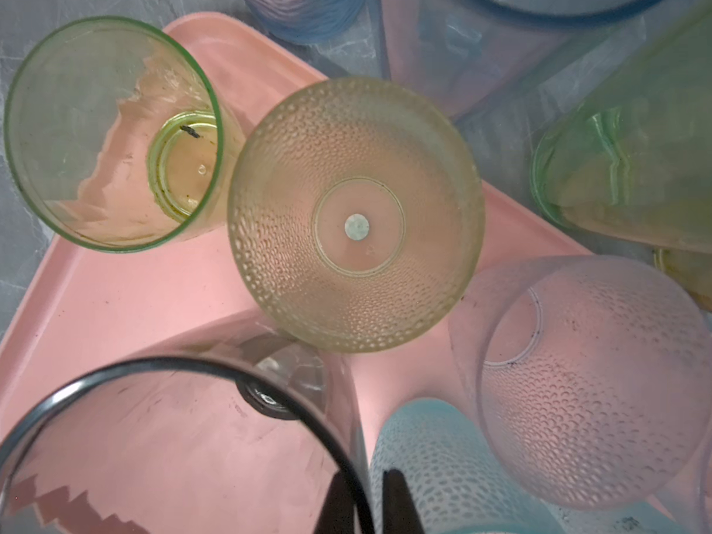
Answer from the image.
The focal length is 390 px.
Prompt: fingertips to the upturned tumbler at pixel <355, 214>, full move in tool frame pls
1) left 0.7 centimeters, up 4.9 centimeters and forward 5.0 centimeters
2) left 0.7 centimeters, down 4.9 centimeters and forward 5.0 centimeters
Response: 1) left 0.7 centimeters, up 4.9 centimeters and forward 5.0 centimeters

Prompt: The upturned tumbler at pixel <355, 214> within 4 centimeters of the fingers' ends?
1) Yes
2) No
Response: 2) No

